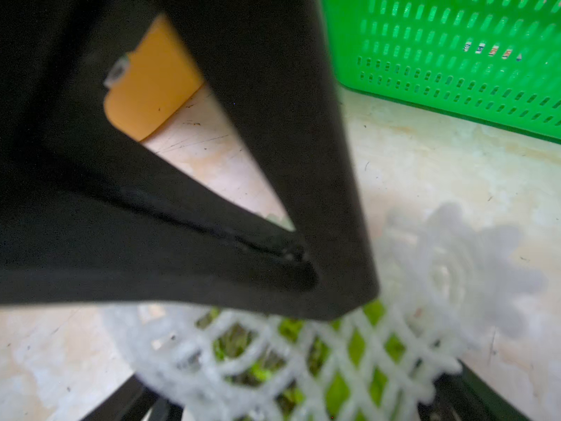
How far away does point (x=186, y=328) sit from the point where this was shot? Reply in plain English.
The camera sees point (x=186, y=328) at a depth of 0.073 m.
Point (x=190, y=361) — depth? Reply in plain English.
Point (x=190, y=361) lies at roughly 0.070 m from the camera.
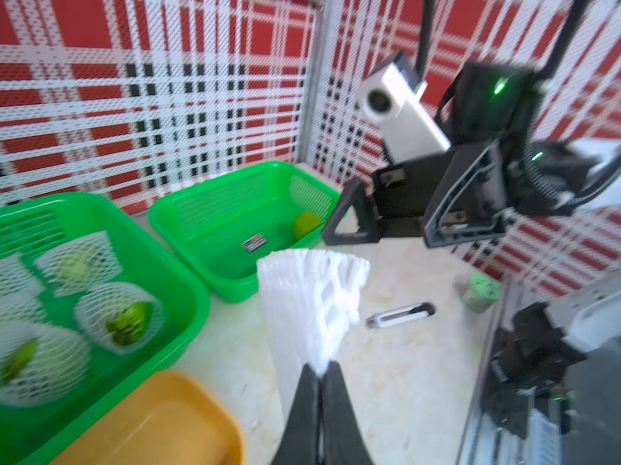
How far away does point (x=19, y=431) sit from the point where this was shot? Reply in plain English.
The camera sees point (x=19, y=431) at a depth of 0.314 m.
Point (x=195, y=435) — depth? Reply in plain English.
Point (x=195, y=435) lies at roughly 0.340 m from the camera.
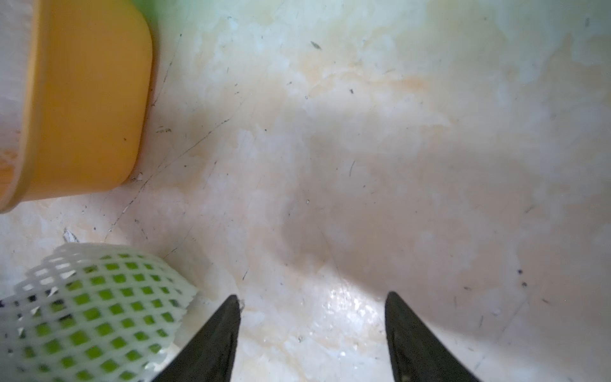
How far away does point (x=484, y=108) sit from the point where this was shot? Reply in plain English.
The camera sees point (x=484, y=108) at a depth of 0.101 m.
Point (x=338, y=43) — depth? Reply in plain English.
Point (x=338, y=43) lies at roughly 0.122 m from the camera.
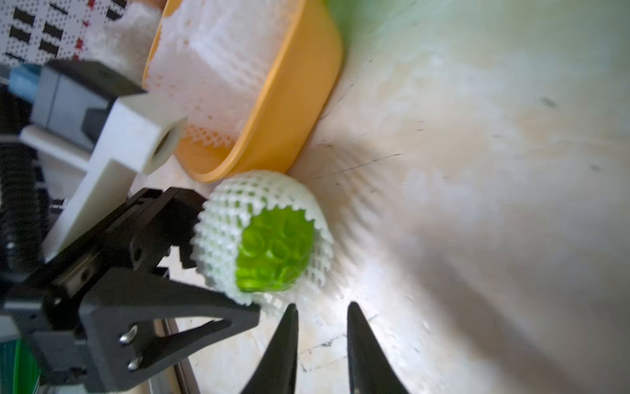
How far away does point (x=325, y=34) sit from the point where this was shot? Reply in plain English.
The camera sees point (x=325, y=34) at a depth of 0.146 m.
Point (x=102, y=161) — depth? Reply in plain English.
Point (x=102, y=161) lies at roughly 0.103 m from the camera.
